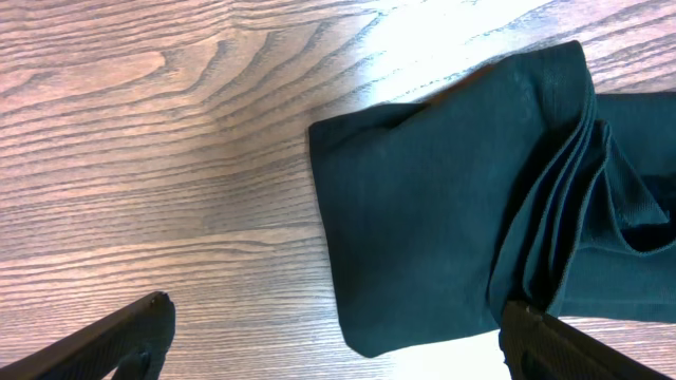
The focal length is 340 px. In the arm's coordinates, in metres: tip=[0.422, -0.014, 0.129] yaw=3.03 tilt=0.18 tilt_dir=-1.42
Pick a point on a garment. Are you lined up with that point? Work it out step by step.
Garment: at (496, 190)
Spot straight below the gripper: (347, 188)
Error right in the image: about 0.089 m
Error up in the image: about 0.004 m
Image right, in the arm's axes = (cos(yaw), sin(yaw)) = (cos(3.03), sin(3.03)) = (-0.994, 0.111)
Image up, in the arm's axes = (-sin(yaw), cos(yaw)) = (-0.111, -0.994)
Move = error right * image right + error up * image up = 0.089 * (-0.994, 0.111) + 0.004 * (-0.111, -0.994) = (-0.089, 0.006) m
New position = tip + move = (0.422, -0.014) + (-0.089, 0.006) = (0.333, -0.008) m
Distance to move = sqrt((-0.089)^2 + 0.006^2) = 0.089 m
Lined up (within 0.02 m)? 0.089 >= 0.02, so no
